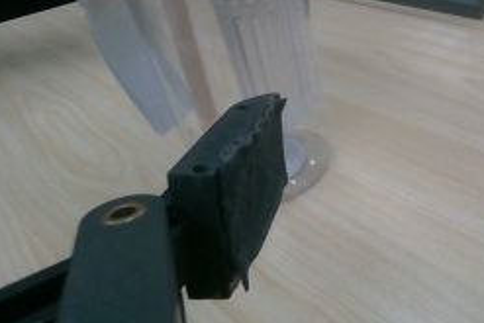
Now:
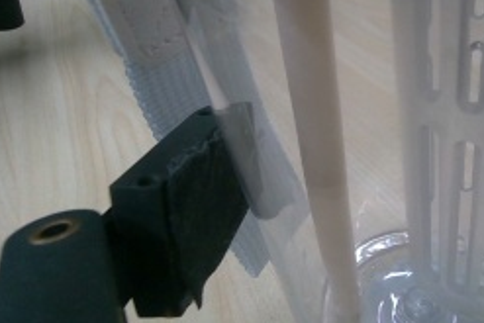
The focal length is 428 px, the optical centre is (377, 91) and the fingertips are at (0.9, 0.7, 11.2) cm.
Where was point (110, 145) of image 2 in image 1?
[47, 128]
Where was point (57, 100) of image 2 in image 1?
out of view
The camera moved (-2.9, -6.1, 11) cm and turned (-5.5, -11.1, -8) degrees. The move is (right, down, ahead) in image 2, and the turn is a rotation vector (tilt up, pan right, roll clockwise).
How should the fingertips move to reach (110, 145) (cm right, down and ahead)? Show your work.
Match in image 1: (47, 128)
Lens distortion: small
Corrected for the turn = (47, 128) rotated by (5.5, 11.1, 8) degrees = (164, 49)
Parallax in y = 49 - 145 = -96 px
Pixels from centre = 49 - 91 = -42 px
Depth = (focal length * move down - pixels from centre * move ahead) / parallax = (428 * (-6.1) - (-42) * 11) / (-96) = (-2610.8 - (-462)) / (-96) = -2148.8 / (-96) = 22.4 cm
Right of the camera = (x - centre x) * depth / focal length = (110 - 377) * 22.4 / 428 = -14.0 cm
Down from the camera = (y - centre y) * depth / focal length = (145 - 91) * 22.4 / 428 = 2.8 cm
Offset = (right, down, depth) - fingertips = (-14.0, 2.8, 22.4) - (0.9, 0.7, 11.2) = (-14.9, 2.1, 11.2) cm
Would the fingertips close on that exact spot? no
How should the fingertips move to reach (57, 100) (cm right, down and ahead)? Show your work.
Match in image 1: out of view, so can't triangulate
Depth ≈ 25.0 cm
Right of the camera ≈ -18.9 cm
Down from the camera ≈ 0.5 cm
Offset = (right, down, depth) - fingertips = (-18.9, 0.5, 25.0) - (0.9, 0.7, 11.2) = (-19.8, -0.2, 13.8) cm
Would the fingertips close on that exact spot? no
